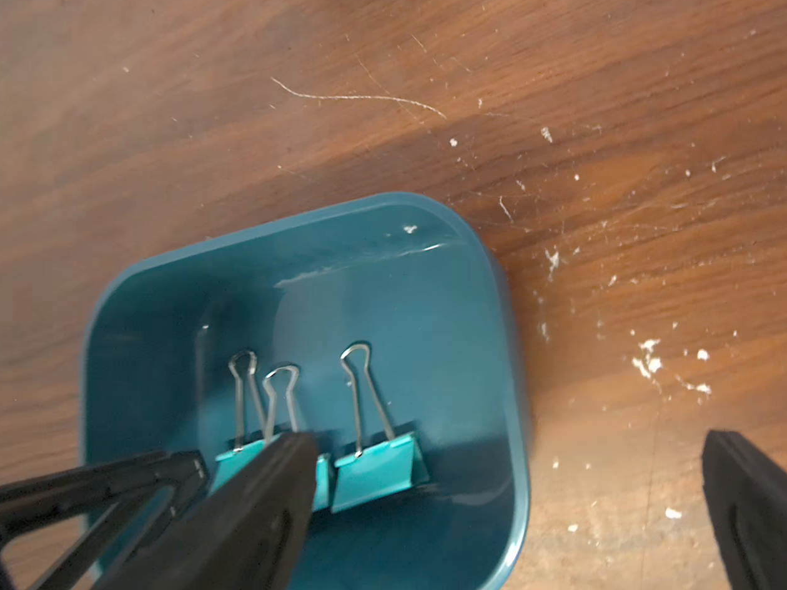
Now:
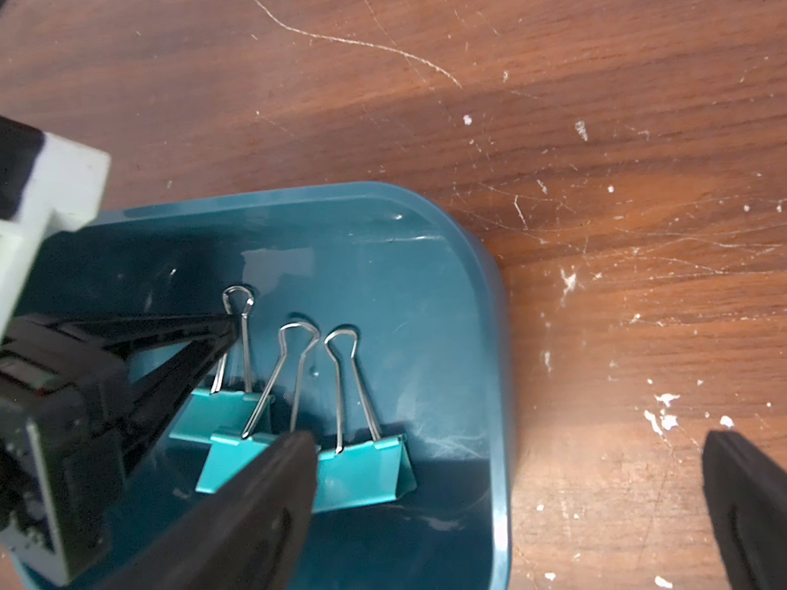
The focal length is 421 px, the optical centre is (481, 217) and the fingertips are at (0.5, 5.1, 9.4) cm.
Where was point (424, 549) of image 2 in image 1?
[454, 524]
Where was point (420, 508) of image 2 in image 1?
[446, 489]
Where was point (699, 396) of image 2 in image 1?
[676, 337]
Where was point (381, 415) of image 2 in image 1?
[394, 418]
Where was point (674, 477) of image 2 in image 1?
[667, 414]
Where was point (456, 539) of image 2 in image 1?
[484, 510]
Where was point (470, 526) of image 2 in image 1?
[496, 496]
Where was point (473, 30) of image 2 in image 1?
[450, 72]
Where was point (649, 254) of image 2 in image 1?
[616, 224]
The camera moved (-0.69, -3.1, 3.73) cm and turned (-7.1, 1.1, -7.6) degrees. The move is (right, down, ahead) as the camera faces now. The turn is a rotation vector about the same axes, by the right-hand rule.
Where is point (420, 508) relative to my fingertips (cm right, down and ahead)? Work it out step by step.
In image 1: (446, 489)
Lens distortion: small
Corrected for the turn = (446, 489) rotated by (7.1, -1.1, 7.6) degrees = (410, 414)
Shift in y = 414 - 508 = -94 px
Pixels from centre = 414 - 217 = 197 px
Depth = (focal length * move down - pixels from centre * move ahead) / shift = (421 * (-3.1) - 197 * 3.73) / (-94) = (-1305.1 - 734.81) / (-94) = -2039.91 / (-94) = 21.7 cm
Right of the camera: about -3.2 cm
Down from the camera: about 14.0 cm
Offset = (right, down, depth) - fingertips = (-3.2, 14.0, 21.7) - (0.5, 5.1, 9.4) = (-3.7, 8.9, 12.3) cm
If I closed now, would that point be between the fingertips? no
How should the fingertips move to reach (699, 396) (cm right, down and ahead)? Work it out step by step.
In image 1: (676, 337)
Lens distortion: small
Corrected for the turn = (676, 337) rotated by (7.1, -1.1, 7.6) degrees = (647, 305)
Shift in y = 305 - 396 = -91 px
Pixels from centre = 305 - 217 = 88 px
Depth = (focal length * move down - pixels from centre * move ahead) / shift = (421 * (-3.1) - 88 * 3.73) / (-91) = (-1305.1 - 328.24) / (-91) = -1633.34 / (-91) = 17.9 cm
Right of the camera: about 9.2 cm
Down from the camera: about 7.1 cm
Offset = (right, down, depth) - fingertips = (9.2, 7.1, 17.9) - (0.5, 5.1, 9.4) = (8.7, 2.0, 8.5) cm
If I closed now, would that point be between the fingertips? no
